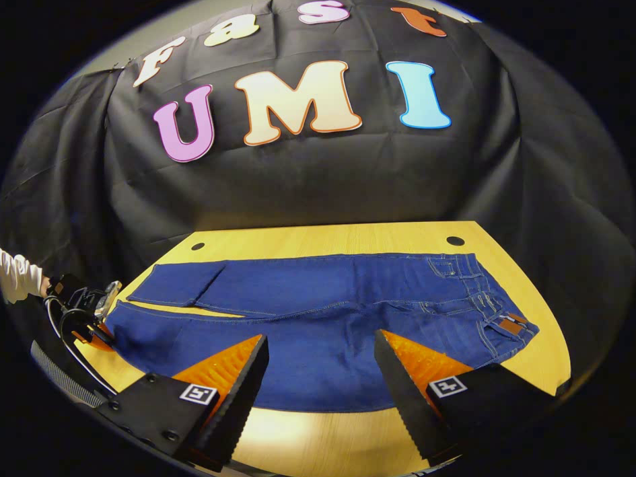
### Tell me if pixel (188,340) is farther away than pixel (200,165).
No

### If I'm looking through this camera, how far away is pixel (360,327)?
Looks like 304 millimetres.

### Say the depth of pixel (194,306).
Somewhere near 414 millimetres.

